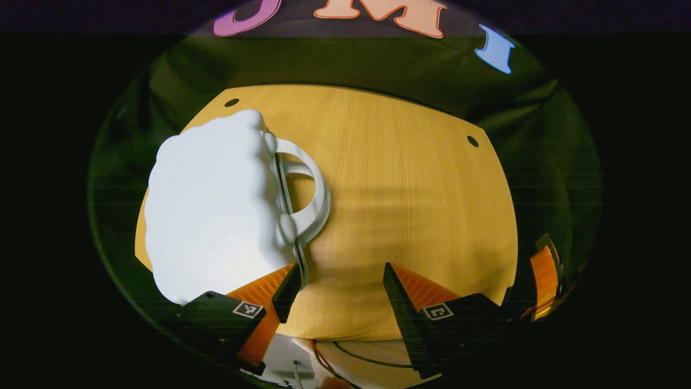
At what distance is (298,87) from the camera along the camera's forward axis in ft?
1.573

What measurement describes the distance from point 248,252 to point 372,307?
0.752 feet

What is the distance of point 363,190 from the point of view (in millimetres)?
339

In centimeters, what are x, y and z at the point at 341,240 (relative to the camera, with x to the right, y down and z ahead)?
(-0.5, 8.3, 28.9)

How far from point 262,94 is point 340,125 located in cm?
34.6

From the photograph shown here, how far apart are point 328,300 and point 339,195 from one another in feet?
0.706

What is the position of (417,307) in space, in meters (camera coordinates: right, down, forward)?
(0.041, 0.071, 0.073)

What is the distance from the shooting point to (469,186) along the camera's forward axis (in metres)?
0.387

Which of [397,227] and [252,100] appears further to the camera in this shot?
[252,100]

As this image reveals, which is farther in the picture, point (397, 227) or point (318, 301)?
point (397, 227)

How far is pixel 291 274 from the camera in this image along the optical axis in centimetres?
12.3

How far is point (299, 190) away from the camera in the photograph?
0.311 metres

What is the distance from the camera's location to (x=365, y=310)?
0.236 metres

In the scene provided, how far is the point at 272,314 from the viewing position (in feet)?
0.243

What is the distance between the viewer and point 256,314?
6.0 centimetres

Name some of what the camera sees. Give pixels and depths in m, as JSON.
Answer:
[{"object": "wooden table", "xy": [410, 205], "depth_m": 0.334}, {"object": "looped white handle", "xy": [320, 192], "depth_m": 0.237}, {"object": "white suitcase", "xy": [213, 200], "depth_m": 0.159}]

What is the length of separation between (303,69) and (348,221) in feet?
1.840

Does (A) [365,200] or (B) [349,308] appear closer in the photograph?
(B) [349,308]
